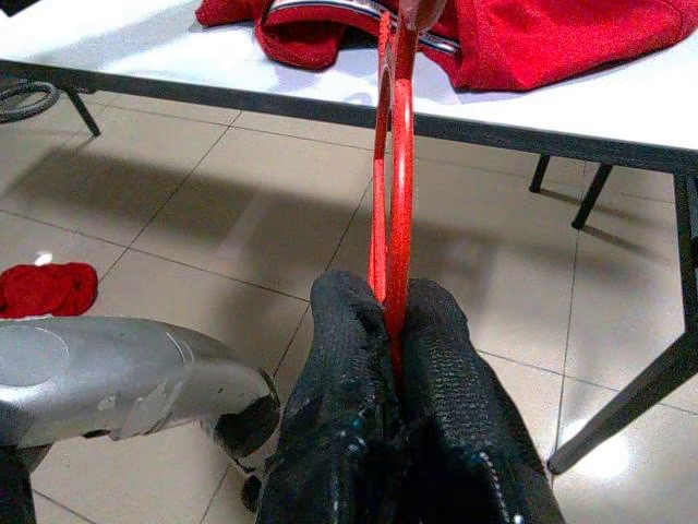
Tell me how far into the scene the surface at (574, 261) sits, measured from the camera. 99.8 cm
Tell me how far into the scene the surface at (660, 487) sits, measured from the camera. 73.3 cm
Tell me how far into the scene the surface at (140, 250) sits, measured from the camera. 117.4 cm
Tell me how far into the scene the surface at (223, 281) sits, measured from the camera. 108.1 cm
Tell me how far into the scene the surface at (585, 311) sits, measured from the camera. 91.8 cm
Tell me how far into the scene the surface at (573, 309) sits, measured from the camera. 92.5 cm
